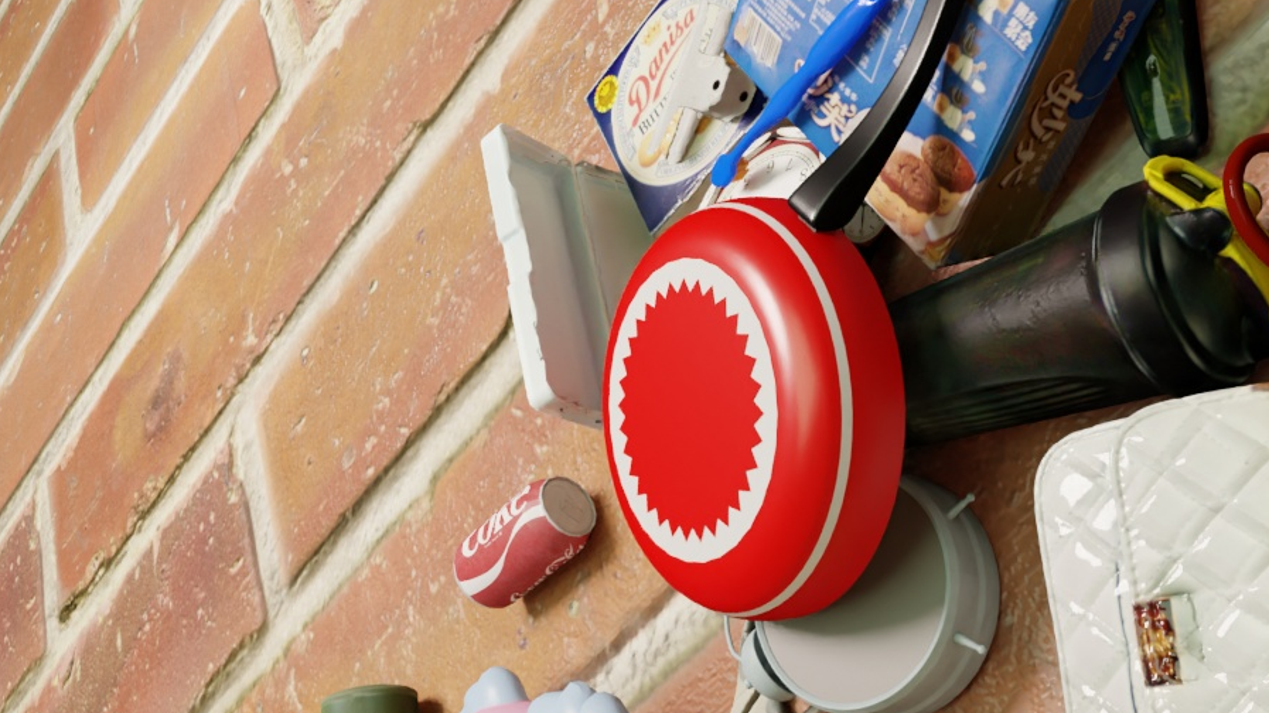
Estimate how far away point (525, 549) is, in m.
0.818
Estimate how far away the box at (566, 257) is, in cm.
78.8
